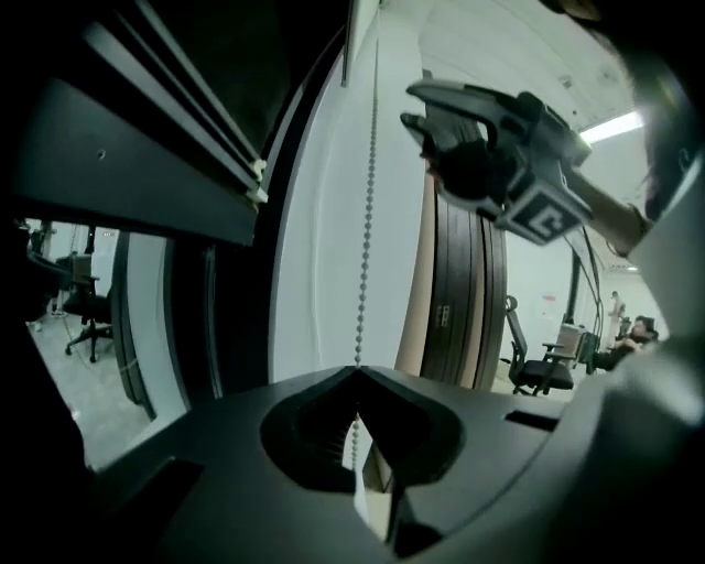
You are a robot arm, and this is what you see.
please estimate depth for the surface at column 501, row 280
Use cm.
53.5 centimeters
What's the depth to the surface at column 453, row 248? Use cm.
42.3 centimeters
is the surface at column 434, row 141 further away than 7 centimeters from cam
Yes
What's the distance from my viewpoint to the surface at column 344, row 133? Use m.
0.263 meters
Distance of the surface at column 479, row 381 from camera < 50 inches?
Yes
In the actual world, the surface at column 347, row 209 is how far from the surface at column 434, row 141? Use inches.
7.0 inches
